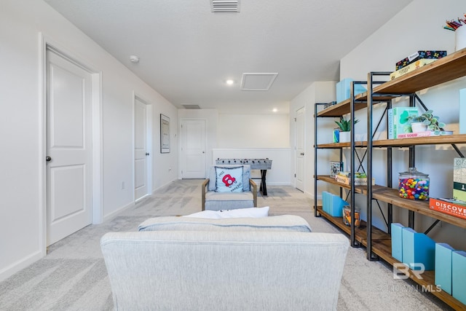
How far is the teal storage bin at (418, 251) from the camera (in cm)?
145.6
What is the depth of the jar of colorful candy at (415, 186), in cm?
157.5
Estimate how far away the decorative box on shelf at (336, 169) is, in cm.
284.6
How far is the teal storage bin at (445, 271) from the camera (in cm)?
124.3
